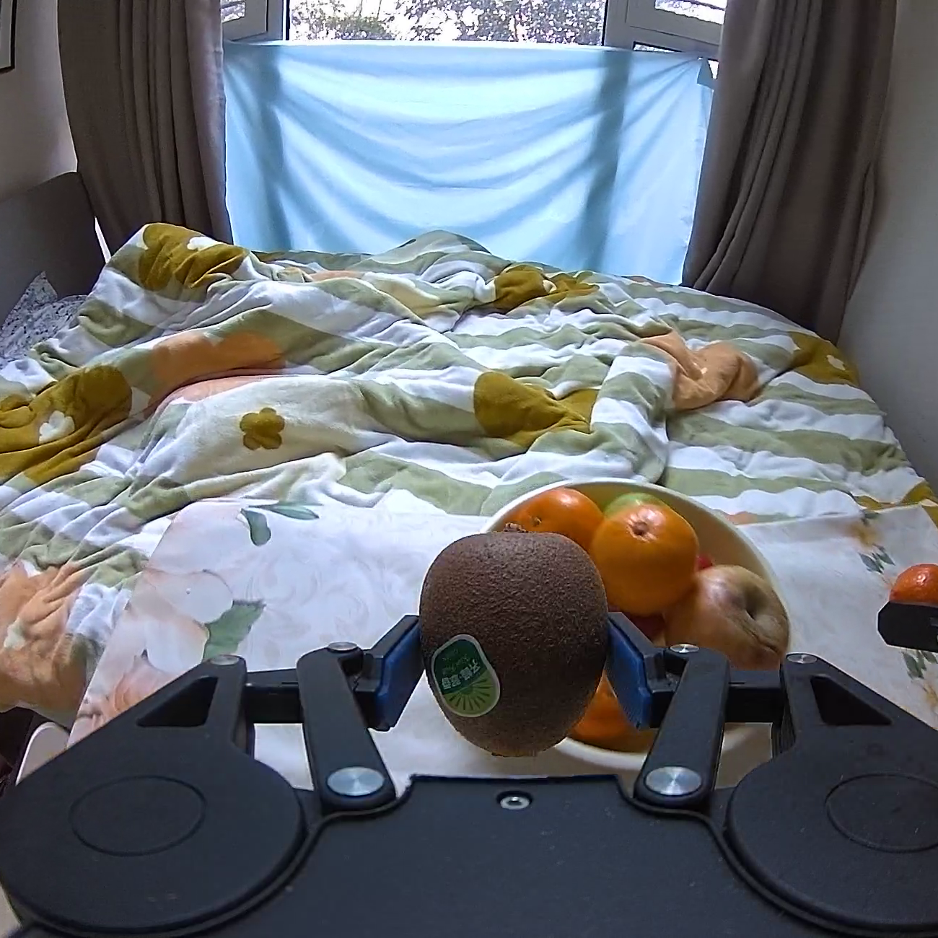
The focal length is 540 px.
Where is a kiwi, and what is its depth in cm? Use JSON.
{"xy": [512, 607], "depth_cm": 12.4}
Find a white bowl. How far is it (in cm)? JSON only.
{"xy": [721, 539], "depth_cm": 33.5}
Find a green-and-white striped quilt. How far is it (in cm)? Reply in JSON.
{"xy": [436, 372], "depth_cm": 75.3}
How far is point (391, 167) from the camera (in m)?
1.191
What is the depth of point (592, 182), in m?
1.225
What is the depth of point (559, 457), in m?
0.620
